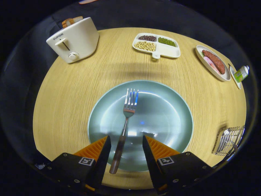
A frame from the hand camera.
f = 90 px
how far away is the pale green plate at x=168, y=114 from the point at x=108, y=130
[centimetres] 13.0
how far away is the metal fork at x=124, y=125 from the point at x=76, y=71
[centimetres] 24.4
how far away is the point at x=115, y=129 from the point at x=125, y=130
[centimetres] 2.2
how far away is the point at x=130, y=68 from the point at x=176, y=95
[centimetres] 14.0
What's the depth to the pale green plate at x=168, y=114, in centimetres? 17.2
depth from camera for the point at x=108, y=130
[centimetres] 16.7
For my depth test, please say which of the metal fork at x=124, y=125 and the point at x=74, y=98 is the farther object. point at x=74, y=98
